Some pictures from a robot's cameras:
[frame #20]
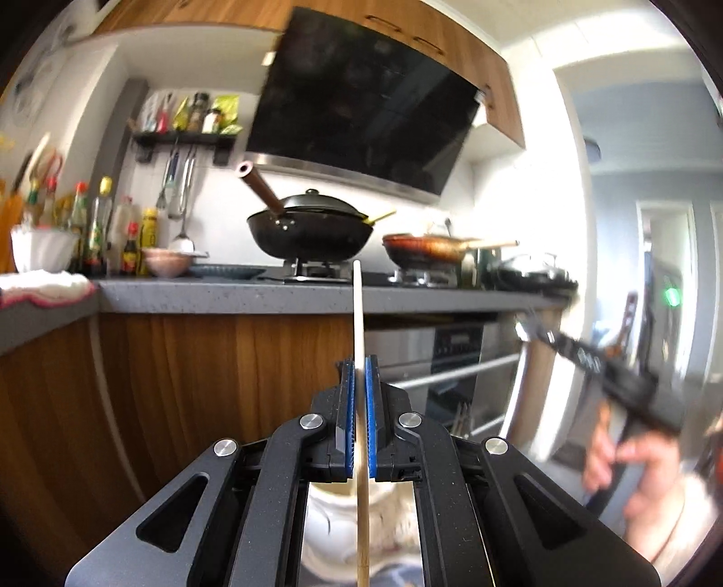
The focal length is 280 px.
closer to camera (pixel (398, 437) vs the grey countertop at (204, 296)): pixel (398, 437)
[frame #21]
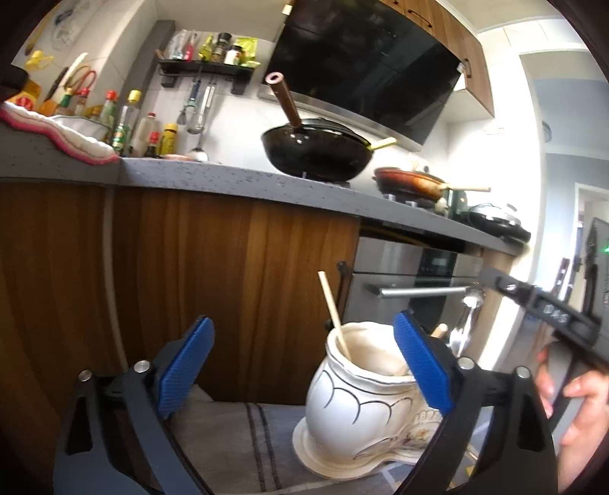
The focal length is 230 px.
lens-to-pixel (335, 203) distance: 39.9 cm
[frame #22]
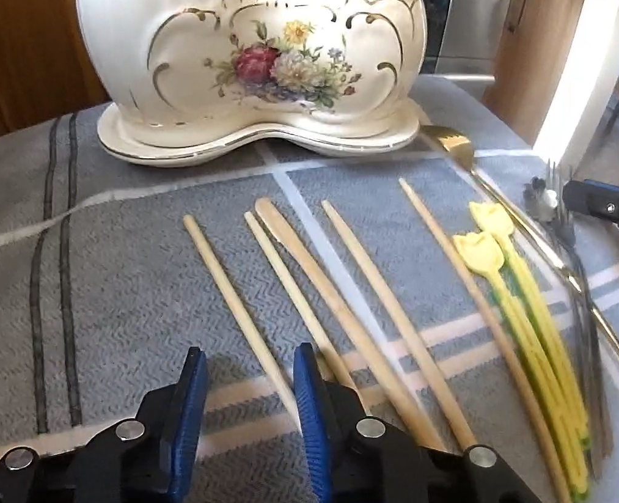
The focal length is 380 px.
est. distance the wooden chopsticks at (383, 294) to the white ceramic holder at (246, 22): 12.6 cm
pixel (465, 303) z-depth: 15.6 cm
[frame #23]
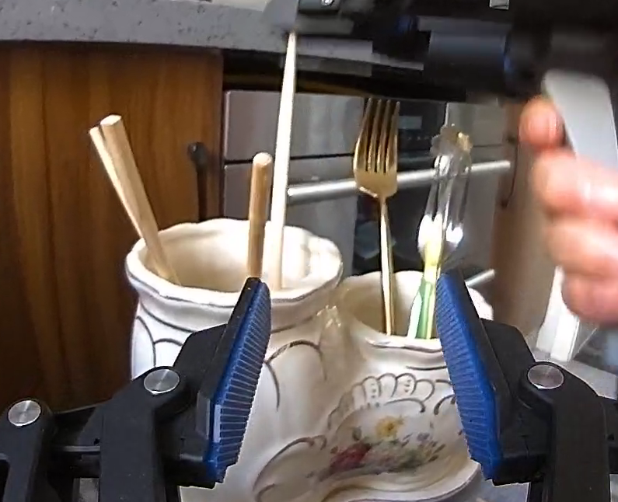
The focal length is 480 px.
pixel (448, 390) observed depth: 20.1 cm
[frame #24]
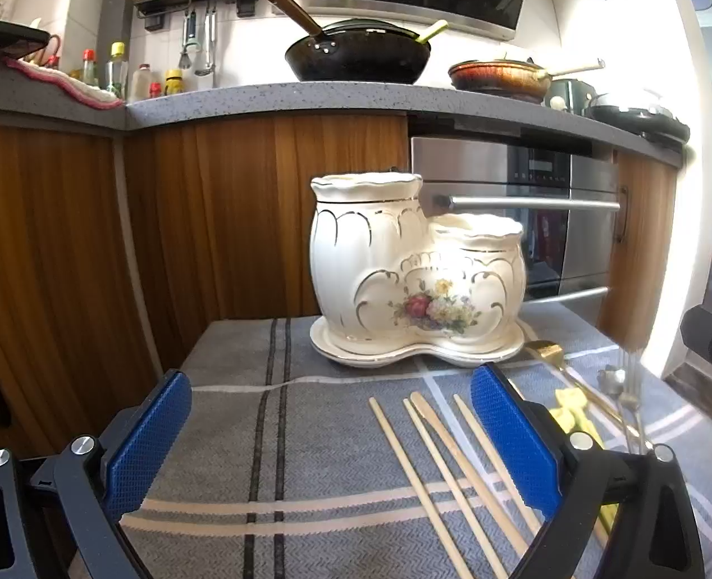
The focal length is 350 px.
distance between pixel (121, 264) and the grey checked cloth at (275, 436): 41.4 cm
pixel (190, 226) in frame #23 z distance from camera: 21.4 cm
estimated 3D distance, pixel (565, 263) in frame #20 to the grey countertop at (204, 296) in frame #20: 127.5 cm
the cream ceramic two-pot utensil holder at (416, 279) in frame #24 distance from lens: 24.3 cm
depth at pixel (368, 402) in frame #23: 19.6 cm
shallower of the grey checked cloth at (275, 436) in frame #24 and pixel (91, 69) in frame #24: the grey checked cloth at (275, 436) in frame #24
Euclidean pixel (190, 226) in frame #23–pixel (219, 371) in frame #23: 13.2 cm
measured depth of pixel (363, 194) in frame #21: 41.5 cm
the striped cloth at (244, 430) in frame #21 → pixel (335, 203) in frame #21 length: 36.6 cm
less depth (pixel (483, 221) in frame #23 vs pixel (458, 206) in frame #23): pixel (458, 206) in frame #23
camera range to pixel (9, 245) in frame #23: 37.0 cm
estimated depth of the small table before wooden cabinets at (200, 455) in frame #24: 18.3 cm
